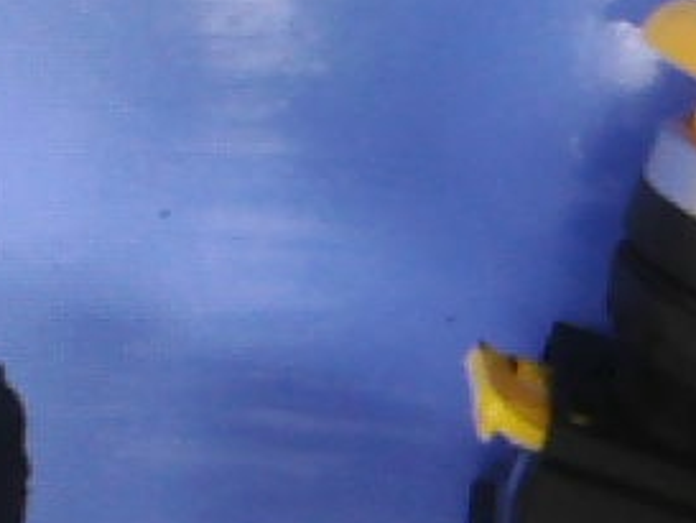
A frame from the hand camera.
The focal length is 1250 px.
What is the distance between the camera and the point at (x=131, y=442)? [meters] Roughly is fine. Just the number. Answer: 0.15
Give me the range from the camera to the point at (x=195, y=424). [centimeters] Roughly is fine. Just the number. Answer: 15
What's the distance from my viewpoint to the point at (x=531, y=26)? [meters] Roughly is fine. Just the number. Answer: 0.13
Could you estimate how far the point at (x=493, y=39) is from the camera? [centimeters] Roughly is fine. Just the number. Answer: 13
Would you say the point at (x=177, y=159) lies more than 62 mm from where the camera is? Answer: Yes.
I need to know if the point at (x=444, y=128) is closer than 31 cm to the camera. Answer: Yes.
